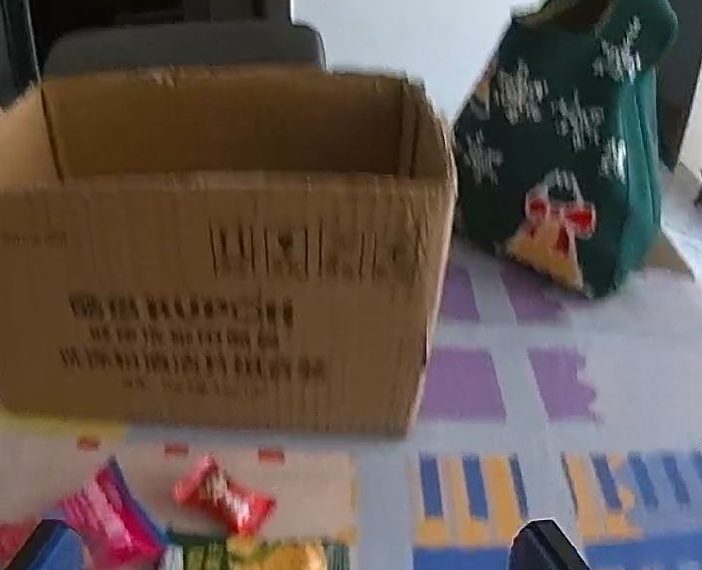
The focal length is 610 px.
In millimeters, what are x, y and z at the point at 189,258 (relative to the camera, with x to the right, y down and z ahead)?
(-64, -11, 237)

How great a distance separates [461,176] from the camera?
43.2 centimetres

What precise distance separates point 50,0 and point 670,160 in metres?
3.465

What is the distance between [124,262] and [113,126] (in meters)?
0.151

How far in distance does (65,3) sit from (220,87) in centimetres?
344.1

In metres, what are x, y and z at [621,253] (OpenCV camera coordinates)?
(0.186, -0.026, 0.389)

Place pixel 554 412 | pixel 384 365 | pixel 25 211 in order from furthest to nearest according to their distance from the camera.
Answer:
pixel 554 412 → pixel 384 365 → pixel 25 211

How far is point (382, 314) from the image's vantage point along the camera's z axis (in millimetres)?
256

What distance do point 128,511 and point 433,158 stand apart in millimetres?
210

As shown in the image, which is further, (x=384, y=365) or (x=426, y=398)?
(x=426, y=398)

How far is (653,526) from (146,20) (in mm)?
3519

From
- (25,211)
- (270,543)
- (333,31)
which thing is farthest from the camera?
(333,31)

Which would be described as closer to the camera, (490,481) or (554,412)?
(490,481)

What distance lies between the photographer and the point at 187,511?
10.49 inches

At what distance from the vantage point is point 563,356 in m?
0.374

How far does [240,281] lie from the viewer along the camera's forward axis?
0.805ft

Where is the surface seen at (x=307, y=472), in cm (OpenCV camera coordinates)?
(-2.1, 9.4, 29.2)

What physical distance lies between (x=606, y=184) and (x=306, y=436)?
0.253 metres

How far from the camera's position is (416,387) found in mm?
285

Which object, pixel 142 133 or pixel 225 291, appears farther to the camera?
pixel 142 133

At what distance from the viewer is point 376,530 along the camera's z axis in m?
0.267

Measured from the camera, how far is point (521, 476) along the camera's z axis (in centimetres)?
29.6

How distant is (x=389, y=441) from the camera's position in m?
0.311
